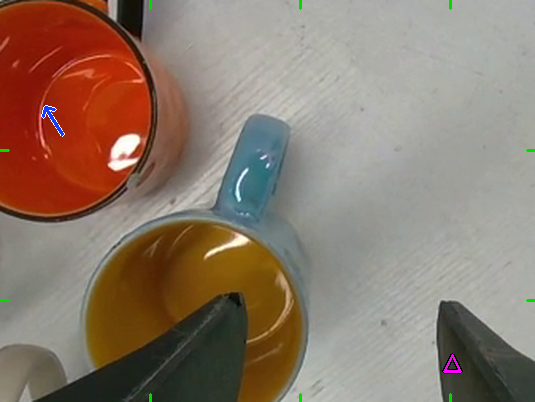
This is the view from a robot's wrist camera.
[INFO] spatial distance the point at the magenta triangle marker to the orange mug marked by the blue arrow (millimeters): 276
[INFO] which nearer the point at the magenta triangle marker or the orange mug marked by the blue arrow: point at the magenta triangle marker
